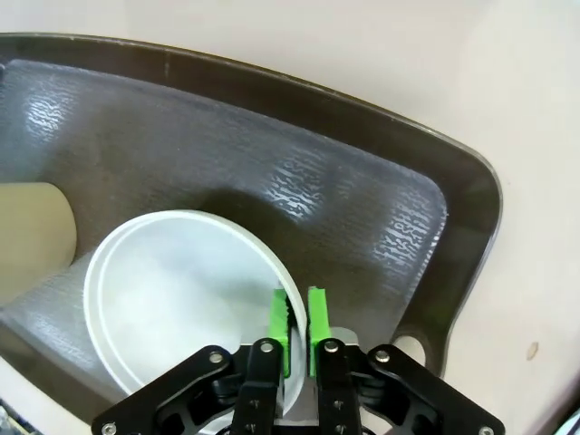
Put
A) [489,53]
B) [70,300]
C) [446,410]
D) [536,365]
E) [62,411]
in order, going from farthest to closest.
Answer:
[62,411] > [70,300] > [536,365] > [489,53] > [446,410]

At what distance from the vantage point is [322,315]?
0.415 ft

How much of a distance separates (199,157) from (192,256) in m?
0.055

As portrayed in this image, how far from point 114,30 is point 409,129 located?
0.190 m

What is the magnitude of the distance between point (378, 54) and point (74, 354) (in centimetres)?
31.0

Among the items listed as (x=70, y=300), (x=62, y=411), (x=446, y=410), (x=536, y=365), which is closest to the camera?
(x=446, y=410)

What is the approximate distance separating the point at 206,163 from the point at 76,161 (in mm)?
98

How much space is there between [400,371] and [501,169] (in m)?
0.131

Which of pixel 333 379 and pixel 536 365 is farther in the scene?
pixel 536 365

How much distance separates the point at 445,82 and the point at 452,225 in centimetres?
7.8

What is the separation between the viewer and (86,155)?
18.2cm

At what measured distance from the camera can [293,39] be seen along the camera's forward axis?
158mm

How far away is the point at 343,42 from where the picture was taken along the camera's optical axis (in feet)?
0.511

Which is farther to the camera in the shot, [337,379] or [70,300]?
[70,300]

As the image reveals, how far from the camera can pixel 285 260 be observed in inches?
7.09

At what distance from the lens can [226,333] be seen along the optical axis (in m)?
0.173

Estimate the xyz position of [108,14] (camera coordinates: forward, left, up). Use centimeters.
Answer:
(16.4, 12.5, 14.1)

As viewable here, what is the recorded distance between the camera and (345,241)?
174 mm

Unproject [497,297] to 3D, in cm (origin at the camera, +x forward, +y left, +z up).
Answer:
(17.3, -12.5, -4.5)

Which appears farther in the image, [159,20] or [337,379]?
[159,20]

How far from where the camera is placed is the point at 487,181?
136 mm

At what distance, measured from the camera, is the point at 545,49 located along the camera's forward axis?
0.139 metres

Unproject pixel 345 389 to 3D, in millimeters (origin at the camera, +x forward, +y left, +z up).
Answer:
(87, -15, -48)
